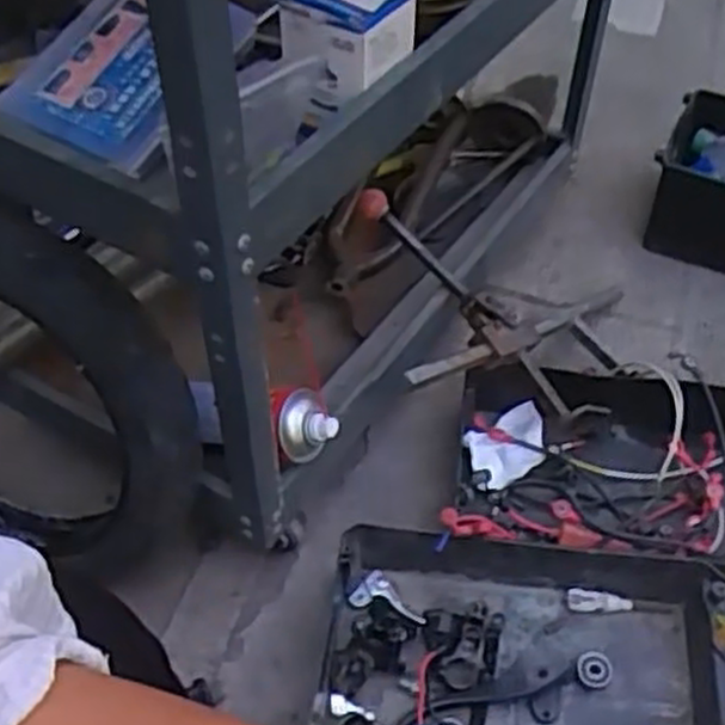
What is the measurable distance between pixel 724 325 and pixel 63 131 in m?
0.810

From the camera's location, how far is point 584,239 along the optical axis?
1247mm

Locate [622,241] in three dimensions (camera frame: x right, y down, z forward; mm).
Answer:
(350, -162, 1247)

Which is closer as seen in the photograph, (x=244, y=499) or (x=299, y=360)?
(x=244, y=499)

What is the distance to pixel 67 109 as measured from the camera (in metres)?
0.672

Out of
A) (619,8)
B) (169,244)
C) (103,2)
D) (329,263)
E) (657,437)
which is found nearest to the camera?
(169,244)

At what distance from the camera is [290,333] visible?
103.4 centimetres

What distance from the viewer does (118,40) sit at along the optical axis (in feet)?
2.333

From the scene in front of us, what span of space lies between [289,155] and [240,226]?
0.250 ft

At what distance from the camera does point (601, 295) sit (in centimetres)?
115.2

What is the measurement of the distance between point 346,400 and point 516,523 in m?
0.198

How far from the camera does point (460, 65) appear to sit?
2.523ft

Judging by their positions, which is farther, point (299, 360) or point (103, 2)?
point (299, 360)

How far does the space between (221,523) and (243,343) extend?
32.0 cm

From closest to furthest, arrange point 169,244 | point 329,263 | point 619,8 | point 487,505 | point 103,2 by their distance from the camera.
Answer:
point 169,244 < point 103,2 < point 487,505 < point 329,263 < point 619,8

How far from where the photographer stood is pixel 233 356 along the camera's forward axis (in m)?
0.651

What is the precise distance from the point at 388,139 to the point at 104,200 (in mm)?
204

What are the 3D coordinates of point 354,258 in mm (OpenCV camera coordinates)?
(-9, -119, 1080)

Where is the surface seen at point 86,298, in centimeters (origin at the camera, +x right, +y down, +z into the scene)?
(-20.2, -4.7, 70.4)

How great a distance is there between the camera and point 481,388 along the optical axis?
1008 mm

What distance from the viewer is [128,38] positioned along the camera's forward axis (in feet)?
2.324

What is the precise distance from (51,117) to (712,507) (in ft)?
2.206

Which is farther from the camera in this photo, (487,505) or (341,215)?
(341,215)
